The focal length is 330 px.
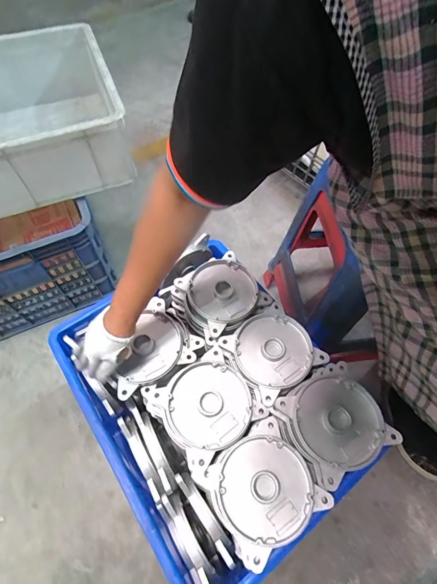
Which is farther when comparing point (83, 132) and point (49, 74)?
point (49, 74)

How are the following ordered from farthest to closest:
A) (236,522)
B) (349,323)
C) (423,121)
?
(349,323)
(236,522)
(423,121)

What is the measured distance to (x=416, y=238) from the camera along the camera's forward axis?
1.252ft

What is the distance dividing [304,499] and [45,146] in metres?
0.80

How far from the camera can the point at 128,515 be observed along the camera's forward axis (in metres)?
0.77

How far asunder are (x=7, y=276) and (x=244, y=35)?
0.81 m

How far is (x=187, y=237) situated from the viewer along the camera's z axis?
44.2 cm

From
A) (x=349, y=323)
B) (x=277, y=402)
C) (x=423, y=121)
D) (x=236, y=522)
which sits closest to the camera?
(x=423, y=121)

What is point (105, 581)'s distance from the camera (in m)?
0.69

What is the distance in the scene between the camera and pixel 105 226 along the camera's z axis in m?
1.20

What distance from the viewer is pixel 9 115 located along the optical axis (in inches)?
40.26

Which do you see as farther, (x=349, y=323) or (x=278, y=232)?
(x=278, y=232)

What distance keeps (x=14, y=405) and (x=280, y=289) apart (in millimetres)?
789

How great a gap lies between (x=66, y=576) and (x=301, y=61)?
96.0 centimetres

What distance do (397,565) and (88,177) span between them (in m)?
1.12

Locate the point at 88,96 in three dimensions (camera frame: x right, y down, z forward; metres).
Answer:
(-0.432, -0.646, 1.086)

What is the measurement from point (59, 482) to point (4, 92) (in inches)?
44.61

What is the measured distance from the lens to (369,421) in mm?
536

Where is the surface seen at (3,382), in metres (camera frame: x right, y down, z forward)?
(-0.597, 0.251, 0.910)

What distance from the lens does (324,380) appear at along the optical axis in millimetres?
567

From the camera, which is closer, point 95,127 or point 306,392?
point 306,392

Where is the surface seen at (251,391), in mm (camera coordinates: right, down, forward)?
(59, 179, 587)

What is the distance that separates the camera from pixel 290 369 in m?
0.59
